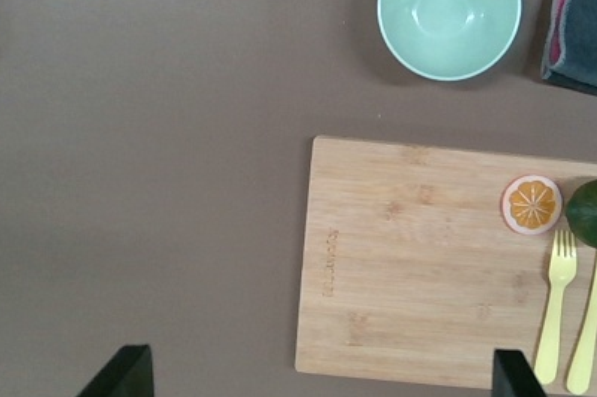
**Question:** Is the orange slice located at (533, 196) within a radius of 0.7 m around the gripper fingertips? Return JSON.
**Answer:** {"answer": true}

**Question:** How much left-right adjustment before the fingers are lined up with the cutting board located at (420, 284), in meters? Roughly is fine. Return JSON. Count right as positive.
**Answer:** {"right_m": 0.07}

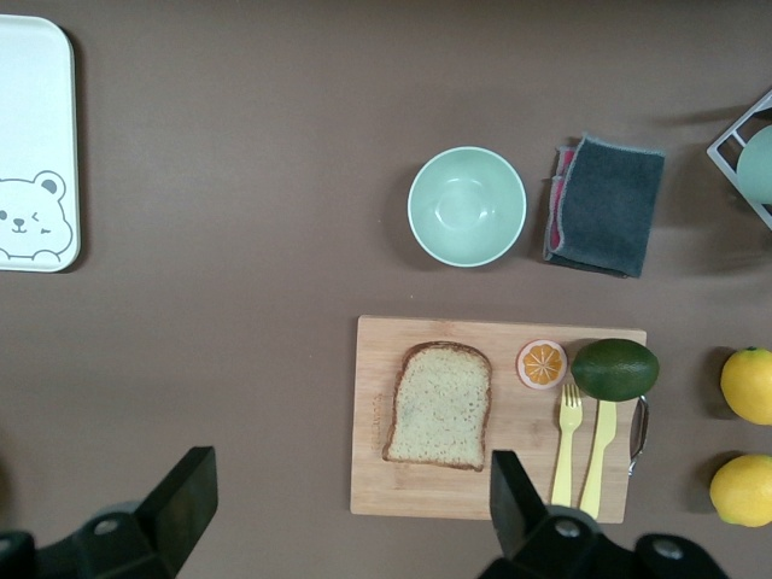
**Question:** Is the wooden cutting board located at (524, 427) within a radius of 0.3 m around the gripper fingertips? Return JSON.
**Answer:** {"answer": false}

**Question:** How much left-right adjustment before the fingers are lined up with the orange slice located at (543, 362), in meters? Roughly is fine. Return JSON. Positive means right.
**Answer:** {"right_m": 0.19}

